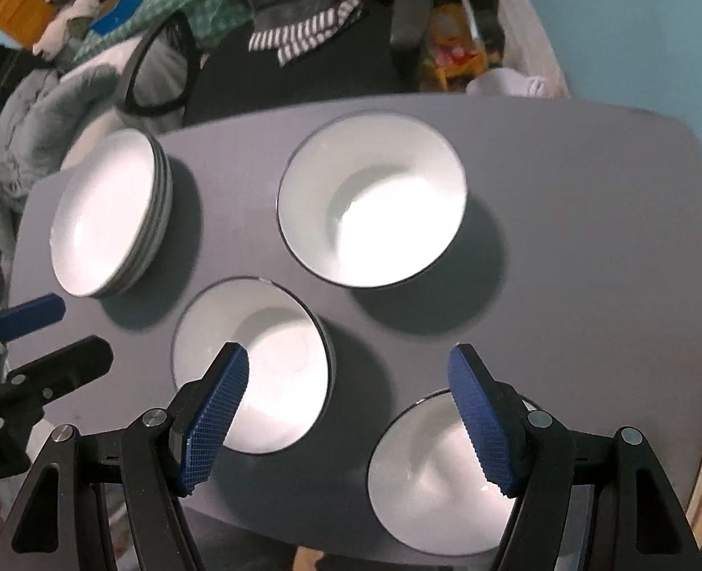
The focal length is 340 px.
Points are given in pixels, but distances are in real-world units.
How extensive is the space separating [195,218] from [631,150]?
39.0 cm

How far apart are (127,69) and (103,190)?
1.292 ft

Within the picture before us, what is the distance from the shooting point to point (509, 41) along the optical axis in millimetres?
737

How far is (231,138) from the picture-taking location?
288 mm

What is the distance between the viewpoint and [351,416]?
23.3 centimetres

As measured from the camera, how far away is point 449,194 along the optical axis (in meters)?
0.195

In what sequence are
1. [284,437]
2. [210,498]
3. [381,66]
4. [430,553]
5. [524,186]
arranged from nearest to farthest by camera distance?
[430,553] → [284,437] → [524,186] → [210,498] → [381,66]

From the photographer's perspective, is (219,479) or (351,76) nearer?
(219,479)

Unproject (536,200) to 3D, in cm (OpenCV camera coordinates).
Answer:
(13.5, -6.0, 21.8)

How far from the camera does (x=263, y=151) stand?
277 mm

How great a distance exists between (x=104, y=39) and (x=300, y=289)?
178.1 cm

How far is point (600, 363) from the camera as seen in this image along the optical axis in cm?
19.4

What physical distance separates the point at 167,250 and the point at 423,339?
0.240 meters

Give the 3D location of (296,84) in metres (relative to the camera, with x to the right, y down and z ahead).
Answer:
(-0.100, -0.365, 0.543)

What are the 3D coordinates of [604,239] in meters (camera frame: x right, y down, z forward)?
(0.188, -0.030, 0.202)

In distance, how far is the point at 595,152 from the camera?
0.682 feet

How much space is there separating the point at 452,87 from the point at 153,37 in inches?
26.59

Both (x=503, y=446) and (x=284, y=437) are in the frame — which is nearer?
(x=503, y=446)

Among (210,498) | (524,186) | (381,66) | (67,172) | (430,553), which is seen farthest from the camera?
(381,66)

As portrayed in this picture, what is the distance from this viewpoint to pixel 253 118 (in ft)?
0.936

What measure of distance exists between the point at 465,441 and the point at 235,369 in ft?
0.566

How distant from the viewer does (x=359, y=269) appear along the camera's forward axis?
0.771ft

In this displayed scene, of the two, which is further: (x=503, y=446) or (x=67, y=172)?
(x=67, y=172)
